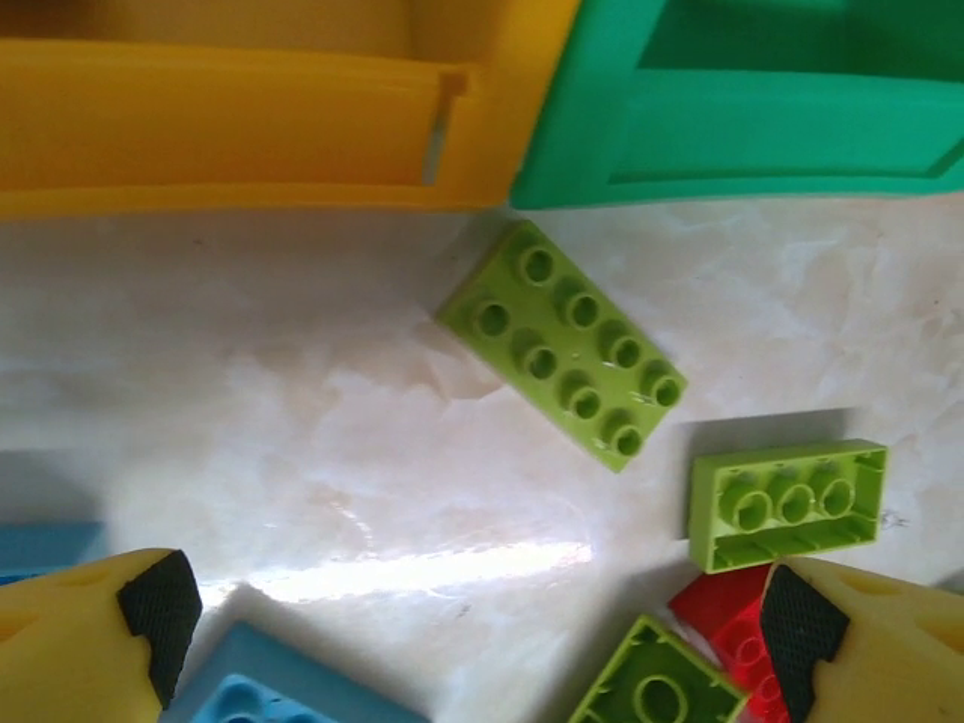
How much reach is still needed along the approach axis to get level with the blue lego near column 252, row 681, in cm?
Roughly 1.4 centimetres.
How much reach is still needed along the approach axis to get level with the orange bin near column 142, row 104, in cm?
Roughly 1.9 centimetres.
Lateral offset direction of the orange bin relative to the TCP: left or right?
Left.
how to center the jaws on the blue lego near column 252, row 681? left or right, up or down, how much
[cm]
Left 4.8 centimetres; down 4.4 centimetres.
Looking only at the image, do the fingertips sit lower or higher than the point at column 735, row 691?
Higher.
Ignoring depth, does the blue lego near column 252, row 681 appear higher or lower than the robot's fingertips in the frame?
Lower.
